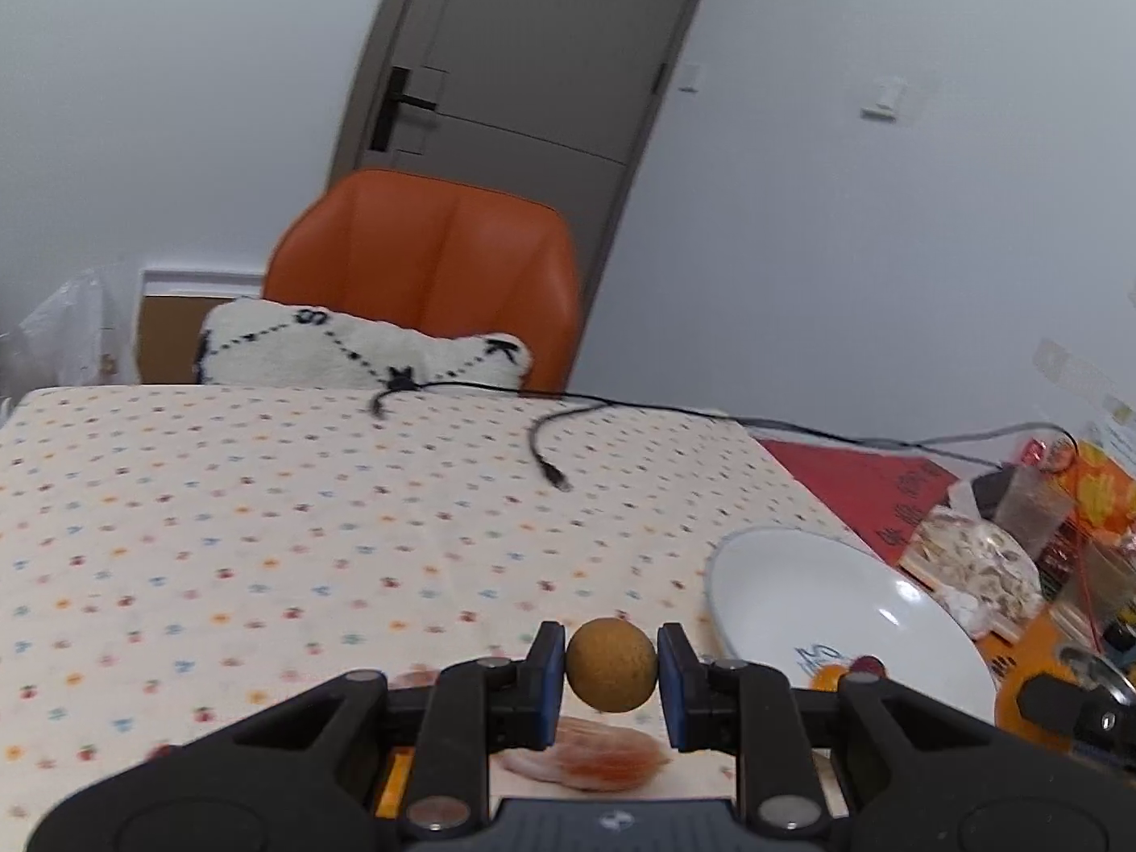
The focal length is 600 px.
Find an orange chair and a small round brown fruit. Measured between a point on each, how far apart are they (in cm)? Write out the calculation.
Orange chair: pixel (428, 272), depth ≈ 83.9 cm
Small round brown fruit: pixel (611, 664), depth ≈ 14.0 cm
Offset across the image ≈ 47.6 cm
Depth offset = 83.9 − 14.0 = 69.9 cm
Distance = √(offset across the image² + depth offset²) = √(47.6² + 69.9²) = 84.6 cm
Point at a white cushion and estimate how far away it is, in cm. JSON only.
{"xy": [355, 348], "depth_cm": 73.3}
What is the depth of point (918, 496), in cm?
70.6
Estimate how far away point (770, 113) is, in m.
1.195
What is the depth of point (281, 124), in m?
1.124
